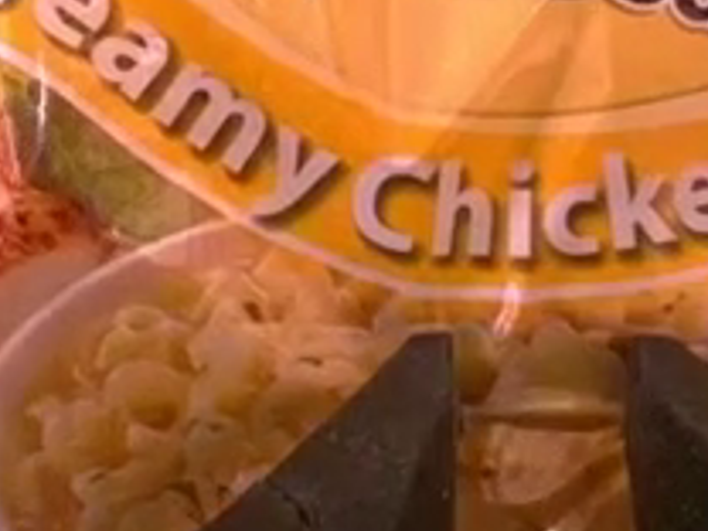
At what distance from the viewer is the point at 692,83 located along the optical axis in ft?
0.347

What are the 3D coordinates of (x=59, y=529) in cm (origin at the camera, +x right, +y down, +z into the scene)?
(-2.8, 2.5, 10.9)

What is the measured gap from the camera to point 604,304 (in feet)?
0.347

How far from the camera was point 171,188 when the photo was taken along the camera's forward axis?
10.9 centimetres

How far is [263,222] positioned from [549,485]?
0.037m

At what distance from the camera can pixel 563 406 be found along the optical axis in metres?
0.103

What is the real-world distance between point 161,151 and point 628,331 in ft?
0.159

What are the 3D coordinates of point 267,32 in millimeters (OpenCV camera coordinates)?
(-8, -23, 108)

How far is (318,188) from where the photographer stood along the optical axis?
108 mm

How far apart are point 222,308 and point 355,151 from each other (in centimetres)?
2.0

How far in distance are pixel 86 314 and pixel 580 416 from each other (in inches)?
1.89

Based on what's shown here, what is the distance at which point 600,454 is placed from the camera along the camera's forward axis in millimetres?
102

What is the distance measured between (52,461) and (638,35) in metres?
0.070

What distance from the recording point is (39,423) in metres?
0.108

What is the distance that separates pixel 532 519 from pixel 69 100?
60 millimetres

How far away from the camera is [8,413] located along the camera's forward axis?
109 mm

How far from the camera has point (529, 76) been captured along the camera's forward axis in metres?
0.107

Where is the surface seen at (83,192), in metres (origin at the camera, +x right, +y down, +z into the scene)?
(-0.026, -0.007, 0.110)
